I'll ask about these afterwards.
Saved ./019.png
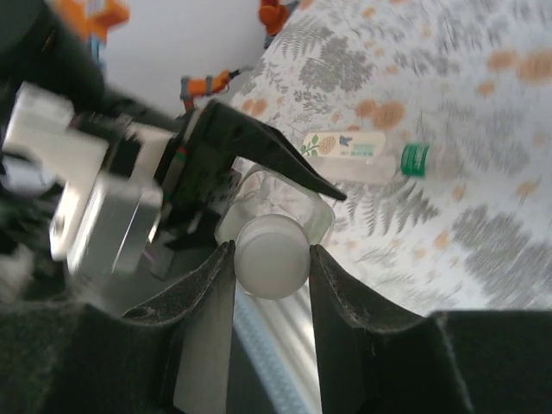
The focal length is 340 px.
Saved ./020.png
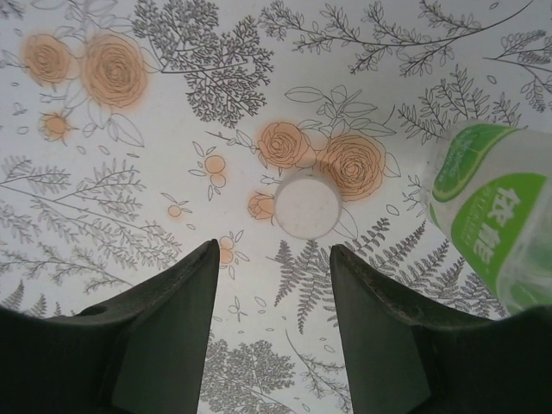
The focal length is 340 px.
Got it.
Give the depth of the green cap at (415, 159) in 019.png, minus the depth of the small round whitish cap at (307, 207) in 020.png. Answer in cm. 18.9 cm
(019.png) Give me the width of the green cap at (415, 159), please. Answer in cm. 2.6 cm
